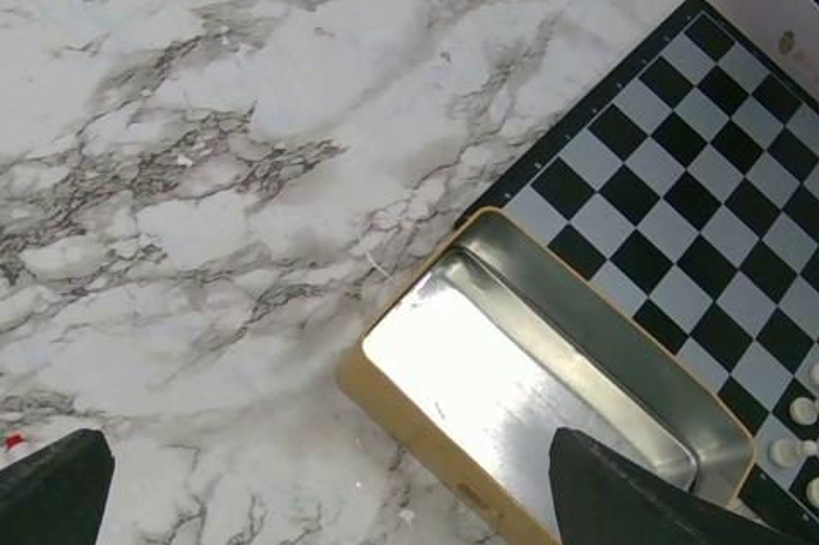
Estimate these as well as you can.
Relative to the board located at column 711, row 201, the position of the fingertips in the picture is lower.
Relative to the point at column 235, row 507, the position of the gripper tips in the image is higher.
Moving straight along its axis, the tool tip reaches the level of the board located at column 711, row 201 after 28.9cm.
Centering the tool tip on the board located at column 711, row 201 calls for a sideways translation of 22.9cm to the right.
